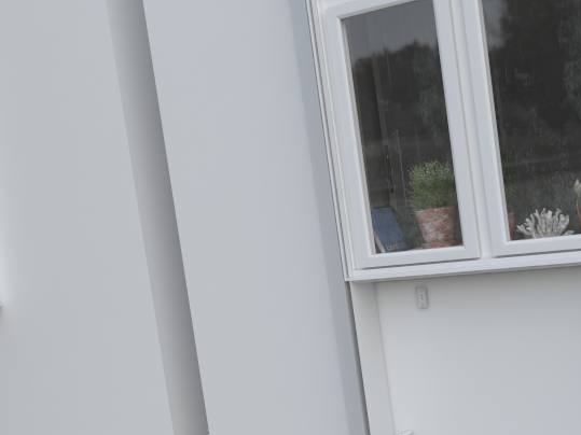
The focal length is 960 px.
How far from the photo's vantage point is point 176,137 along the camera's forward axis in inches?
159

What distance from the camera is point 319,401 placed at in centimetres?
376

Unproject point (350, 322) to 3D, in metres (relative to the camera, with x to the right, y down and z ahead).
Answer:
(0.22, 0.38, 3.45)

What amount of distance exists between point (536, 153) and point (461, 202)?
0.30 metres

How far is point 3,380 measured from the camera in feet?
15.8

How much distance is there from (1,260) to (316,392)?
1851 mm

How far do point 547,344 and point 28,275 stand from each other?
2.57 metres

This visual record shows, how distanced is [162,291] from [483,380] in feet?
5.16

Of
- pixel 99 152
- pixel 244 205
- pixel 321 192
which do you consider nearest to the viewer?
pixel 321 192

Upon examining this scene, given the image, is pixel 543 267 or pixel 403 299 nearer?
pixel 543 267

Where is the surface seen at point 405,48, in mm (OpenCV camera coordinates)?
(394, -572, 3282)

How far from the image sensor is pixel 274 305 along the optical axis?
3838 millimetres

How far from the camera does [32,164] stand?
4545mm

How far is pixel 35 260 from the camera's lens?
4.60 m

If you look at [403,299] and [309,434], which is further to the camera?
[309,434]

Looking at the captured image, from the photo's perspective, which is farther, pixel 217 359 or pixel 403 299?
pixel 217 359

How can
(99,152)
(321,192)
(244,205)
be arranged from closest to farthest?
(321,192) < (244,205) < (99,152)

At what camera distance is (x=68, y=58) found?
14.3 feet

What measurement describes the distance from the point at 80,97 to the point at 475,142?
1.95 metres

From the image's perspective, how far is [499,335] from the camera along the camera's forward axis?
3.29m

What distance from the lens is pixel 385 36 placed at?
3322mm

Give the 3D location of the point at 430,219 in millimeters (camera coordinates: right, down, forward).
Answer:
(484, 5, 3283)

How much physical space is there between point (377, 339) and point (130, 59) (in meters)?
1.69
